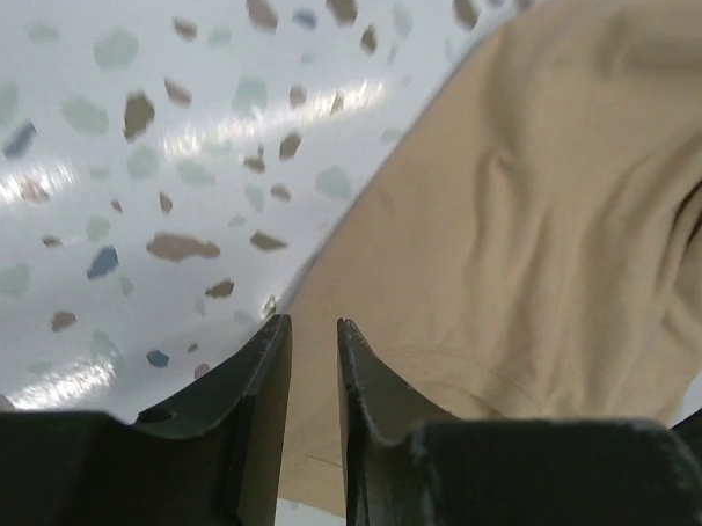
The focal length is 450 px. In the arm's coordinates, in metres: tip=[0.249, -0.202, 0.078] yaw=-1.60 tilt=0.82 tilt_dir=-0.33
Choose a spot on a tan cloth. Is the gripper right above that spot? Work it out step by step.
Tan cloth: pixel (514, 264)
Going straight down, the gripper lands at: (272, 291)
Gap right in the image ≈ 0.137 m
Gap up in the image ≈ 0.010 m
Image right, in the arm's axes = (cos(yaw), sin(yaw)) = (cos(-1.60), sin(-1.60)) = (-0.029, -1.000)
Image up, in the arm's axes = (-sin(yaw), cos(yaw)) = (1.000, -0.029)
Move = gap right × image right + gap up × image up = 0.137 × (-0.029, -1.000) + 0.010 × (1.000, -0.029) = (0.006, -0.137) m
Goal = tip + move = (0.249, -0.202) + (0.006, -0.137) = (0.255, -0.339) m
Distance to move = √(0.006² + (-0.137)²) = 0.137 m
Lined up (within 0.02 m)? 0.137 ≥ 0.02, so no
